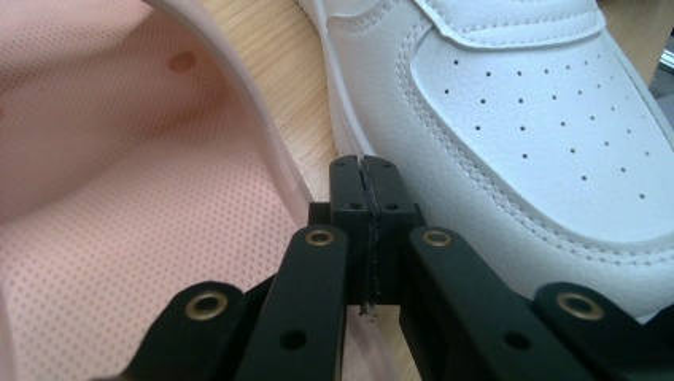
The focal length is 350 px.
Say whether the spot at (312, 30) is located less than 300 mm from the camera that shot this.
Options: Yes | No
Yes
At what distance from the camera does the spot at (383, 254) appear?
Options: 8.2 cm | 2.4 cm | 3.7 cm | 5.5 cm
8.2 cm
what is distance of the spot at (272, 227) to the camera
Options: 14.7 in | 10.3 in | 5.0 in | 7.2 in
5.0 in
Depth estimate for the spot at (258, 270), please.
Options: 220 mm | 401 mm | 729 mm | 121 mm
121 mm
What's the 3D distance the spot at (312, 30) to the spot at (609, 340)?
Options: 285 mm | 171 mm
171 mm
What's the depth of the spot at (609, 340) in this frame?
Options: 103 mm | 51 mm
51 mm
